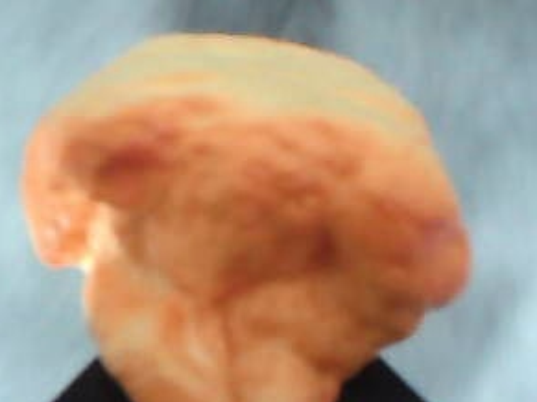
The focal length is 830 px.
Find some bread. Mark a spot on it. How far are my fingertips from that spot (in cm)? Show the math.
Where the fingertips would meet: at (239, 313), depth: about 12.3 cm
Bread: at (248, 246), depth: about 8.2 cm
Ahead = object depth - fingertip depth = 8.2 - 12.3 = -4.1 cm
Right of the fingertips: about 0.1 cm
Down from the fingertips: about -1.6 cm
Straight-line distance = sqrt(ahead^2 + right^2 + down^2) = sqrt((-4.1)^2 + 0.1^2 + (-1.6)^2) = 4.4 cm
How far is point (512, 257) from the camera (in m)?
0.143
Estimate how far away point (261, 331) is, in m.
0.082
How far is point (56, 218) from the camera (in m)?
0.089
